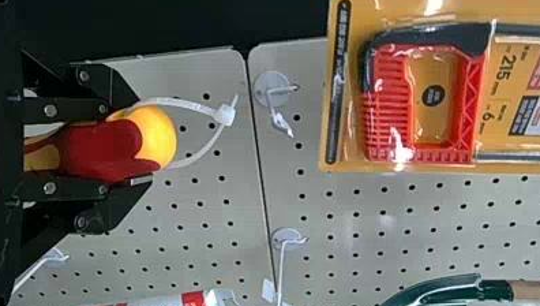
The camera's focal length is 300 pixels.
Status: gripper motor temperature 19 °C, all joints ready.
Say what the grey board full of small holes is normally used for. hanging tools on hooks
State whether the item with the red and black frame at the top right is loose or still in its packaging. It is still in its packaging.
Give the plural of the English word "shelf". shelves
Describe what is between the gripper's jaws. a red and yellow handle-like object
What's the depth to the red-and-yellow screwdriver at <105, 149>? 0.115 m
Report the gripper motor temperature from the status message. 19 °C
